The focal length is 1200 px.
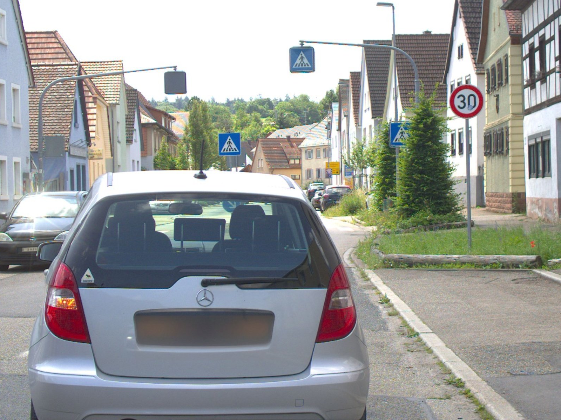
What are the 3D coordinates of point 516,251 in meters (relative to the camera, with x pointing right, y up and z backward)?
(3.86, -0.68, -19.70)

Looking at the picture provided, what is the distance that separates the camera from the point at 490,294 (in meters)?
15.9

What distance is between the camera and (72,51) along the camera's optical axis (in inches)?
2360

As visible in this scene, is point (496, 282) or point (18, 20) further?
point (18, 20)

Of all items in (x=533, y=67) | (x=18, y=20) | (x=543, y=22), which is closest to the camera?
(x=543, y=22)

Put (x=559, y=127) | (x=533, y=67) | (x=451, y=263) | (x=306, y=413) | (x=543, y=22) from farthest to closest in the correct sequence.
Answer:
(x=533, y=67), (x=543, y=22), (x=559, y=127), (x=451, y=263), (x=306, y=413)

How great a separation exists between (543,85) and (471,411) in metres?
31.5

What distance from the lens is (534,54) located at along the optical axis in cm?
3988

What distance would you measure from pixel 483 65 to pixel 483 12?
113 inches

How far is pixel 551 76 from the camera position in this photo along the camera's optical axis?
36045 millimetres

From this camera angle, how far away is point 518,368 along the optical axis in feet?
31.9

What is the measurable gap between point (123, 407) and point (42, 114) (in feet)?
152

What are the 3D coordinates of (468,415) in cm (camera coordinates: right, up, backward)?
(127, -138, -816)

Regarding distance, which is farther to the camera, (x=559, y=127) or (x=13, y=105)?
(x=13, y=105)

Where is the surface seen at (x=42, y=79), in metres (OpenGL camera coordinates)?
(-8.76, 4.80, -44.14)

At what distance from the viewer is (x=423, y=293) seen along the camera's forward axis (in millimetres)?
16495

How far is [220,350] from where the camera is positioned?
19.1ft

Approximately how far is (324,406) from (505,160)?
142ft

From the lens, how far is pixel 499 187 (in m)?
50.5

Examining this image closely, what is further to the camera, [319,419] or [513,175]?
[513,175]

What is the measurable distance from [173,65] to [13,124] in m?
7.41

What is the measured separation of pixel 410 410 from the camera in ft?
27.1

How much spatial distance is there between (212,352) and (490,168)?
1984 inches
